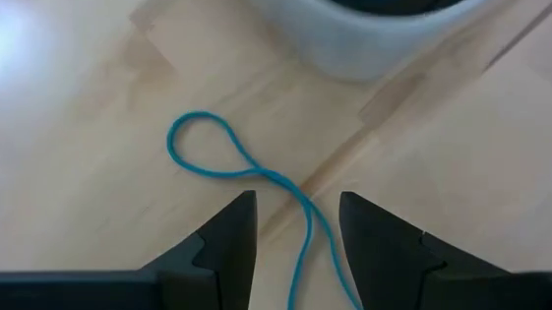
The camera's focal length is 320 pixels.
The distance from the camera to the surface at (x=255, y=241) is 9.7 cm.
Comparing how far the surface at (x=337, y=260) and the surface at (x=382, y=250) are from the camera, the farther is the surface at (x=337, y=260).
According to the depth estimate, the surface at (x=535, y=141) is 12.9 cm from the camera.
